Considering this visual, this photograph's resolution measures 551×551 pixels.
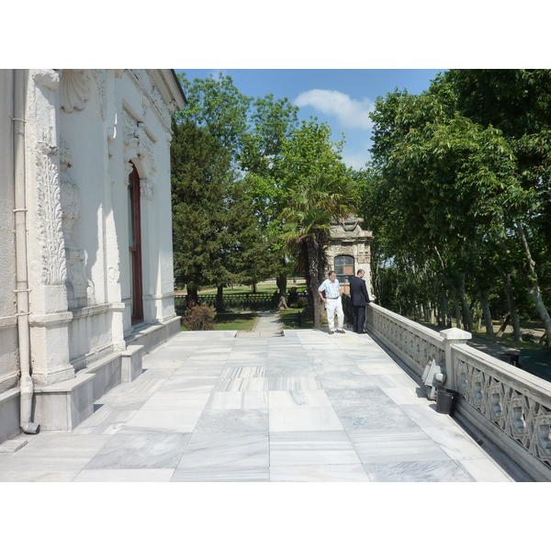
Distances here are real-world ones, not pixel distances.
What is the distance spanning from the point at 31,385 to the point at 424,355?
569 cm

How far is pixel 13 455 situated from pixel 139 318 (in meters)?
7.23

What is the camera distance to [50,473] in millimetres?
3945

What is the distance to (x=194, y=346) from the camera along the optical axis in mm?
11117

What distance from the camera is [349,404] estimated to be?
5.86 metres

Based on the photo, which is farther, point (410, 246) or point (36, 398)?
point (410, 246)

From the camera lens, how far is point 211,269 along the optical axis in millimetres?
24922

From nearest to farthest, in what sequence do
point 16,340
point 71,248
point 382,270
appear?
point 16,340 → point 71,248 → point 382,270

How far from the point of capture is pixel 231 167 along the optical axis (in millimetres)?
29578

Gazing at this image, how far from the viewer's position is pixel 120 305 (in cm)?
736

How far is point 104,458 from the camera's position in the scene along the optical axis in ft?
13.9

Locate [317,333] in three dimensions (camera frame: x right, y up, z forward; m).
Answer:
(1.26, -1.76, 12.77)

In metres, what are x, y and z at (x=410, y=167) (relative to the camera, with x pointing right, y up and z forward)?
(3.67, 2.93, 11.47)

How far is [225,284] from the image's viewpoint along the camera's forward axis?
2555 centimetres

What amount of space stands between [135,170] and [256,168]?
23.2 meters

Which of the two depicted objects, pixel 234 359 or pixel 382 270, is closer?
pixel 234 359

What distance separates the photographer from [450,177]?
10836 mm

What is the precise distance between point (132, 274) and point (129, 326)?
7.85 ft

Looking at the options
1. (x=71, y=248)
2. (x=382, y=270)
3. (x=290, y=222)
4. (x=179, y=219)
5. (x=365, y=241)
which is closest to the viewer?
(x=71, y=248)

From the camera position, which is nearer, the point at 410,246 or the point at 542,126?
the point at 542,126

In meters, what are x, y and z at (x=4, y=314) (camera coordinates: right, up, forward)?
(-3.03, -0.44, 4.73)

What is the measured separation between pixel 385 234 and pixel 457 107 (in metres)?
15.6

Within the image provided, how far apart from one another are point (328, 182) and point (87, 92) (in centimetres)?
1085
